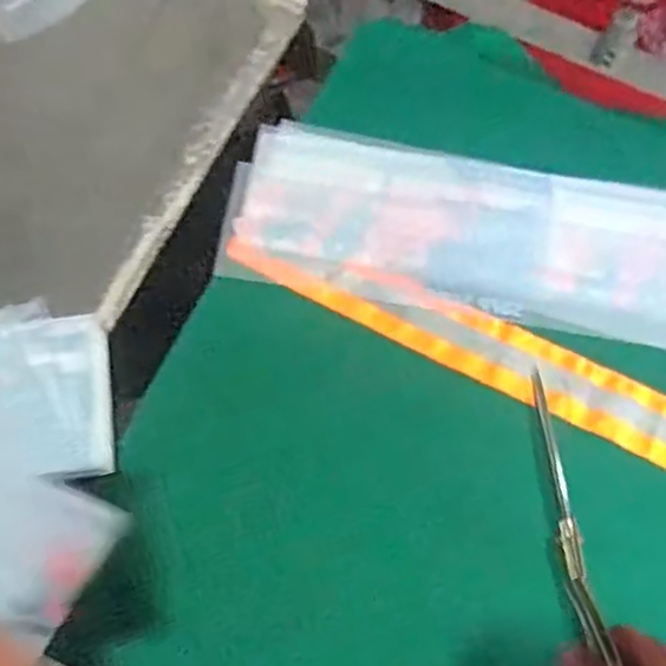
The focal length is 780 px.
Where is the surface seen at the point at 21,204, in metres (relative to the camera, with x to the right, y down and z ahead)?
(-0.243, -0.099, 0.646)

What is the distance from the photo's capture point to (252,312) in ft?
1.95

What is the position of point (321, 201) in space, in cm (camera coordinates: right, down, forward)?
(-0.7, -10.1, 62.1)

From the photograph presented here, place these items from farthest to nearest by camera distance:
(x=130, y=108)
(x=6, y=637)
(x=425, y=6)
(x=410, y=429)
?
(x=425, y=6) > (x=130, y=108) > (x=410, y=429) > (x=6, y=637)

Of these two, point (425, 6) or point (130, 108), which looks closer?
point (130, 108)

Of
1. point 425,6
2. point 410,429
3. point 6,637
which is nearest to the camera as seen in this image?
point 6,637

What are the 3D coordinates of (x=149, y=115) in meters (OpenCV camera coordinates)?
(-0.149, -0.176, 0.671)

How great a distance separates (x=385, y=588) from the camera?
1.814 feet

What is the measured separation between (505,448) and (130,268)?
0.31 metres

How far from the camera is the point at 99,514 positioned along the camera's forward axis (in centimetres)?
52.1

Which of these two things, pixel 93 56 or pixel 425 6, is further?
pixel 425 6

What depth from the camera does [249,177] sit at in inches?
24.61

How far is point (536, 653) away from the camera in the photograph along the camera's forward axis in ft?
1.70

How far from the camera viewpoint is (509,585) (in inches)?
21.11

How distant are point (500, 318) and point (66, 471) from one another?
327 millimetres

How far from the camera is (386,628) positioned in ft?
1.78

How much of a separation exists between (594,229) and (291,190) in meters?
0.24

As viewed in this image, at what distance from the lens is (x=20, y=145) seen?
66.2 cm

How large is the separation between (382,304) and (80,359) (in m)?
0.22

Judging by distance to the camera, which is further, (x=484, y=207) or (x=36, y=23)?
(x=36, y=23)

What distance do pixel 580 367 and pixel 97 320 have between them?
0.35 metres

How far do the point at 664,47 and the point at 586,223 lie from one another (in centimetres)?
77.7

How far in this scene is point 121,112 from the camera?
0.67m
